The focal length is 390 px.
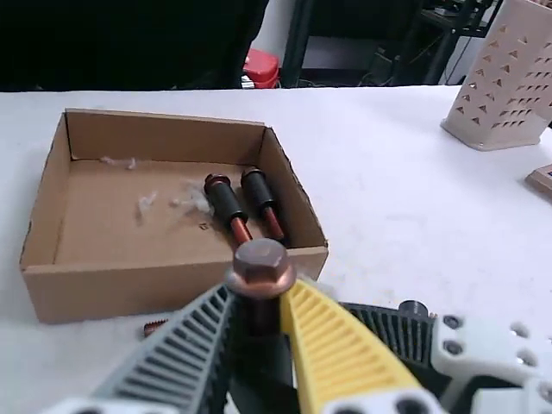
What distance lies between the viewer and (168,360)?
0.088m

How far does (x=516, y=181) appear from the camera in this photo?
51.2 cm

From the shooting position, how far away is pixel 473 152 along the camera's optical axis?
0.560 meters

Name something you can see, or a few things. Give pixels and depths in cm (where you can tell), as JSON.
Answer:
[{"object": "cardboard box", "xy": [47, 185], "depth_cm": 29.8}, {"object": "copper bolt", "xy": [260, 270], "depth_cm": 11.7}, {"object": "loose bolt", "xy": [153, 326]}, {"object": "beige perforated holder", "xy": [504, 72], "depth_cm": 52.1}]

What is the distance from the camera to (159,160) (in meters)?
0.414

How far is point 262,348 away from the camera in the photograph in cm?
12.4

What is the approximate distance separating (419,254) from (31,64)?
0.575m

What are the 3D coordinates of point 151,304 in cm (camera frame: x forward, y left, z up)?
(27.2, 8.6, -6.7)

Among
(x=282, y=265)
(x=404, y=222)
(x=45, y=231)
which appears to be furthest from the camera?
(x=404, y=222)

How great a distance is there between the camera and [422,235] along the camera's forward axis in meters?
0.391

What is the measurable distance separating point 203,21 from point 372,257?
0.442 m

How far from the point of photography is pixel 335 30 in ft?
6.300

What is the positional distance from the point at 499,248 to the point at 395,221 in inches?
4.22

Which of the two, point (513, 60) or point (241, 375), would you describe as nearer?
point (241, 375)

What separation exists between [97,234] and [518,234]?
422 millimetres

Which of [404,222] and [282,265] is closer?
[282,265]

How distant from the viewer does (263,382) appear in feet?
0.402

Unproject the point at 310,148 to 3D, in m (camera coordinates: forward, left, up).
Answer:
(0.493, -0.045, 0.074)
